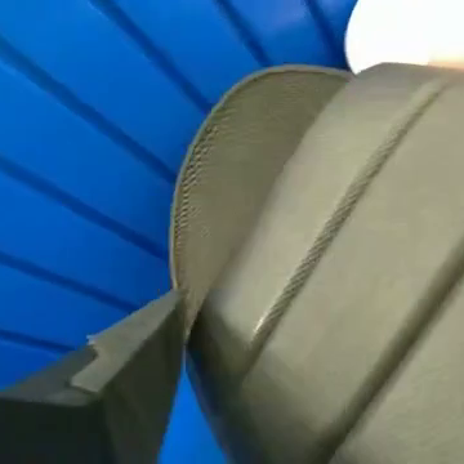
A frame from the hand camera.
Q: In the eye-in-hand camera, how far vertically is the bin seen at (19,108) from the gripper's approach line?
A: up 4.8cm
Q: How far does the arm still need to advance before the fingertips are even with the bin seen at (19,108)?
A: approximately 4.6cm
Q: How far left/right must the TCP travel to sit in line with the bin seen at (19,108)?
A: left 8.5cm
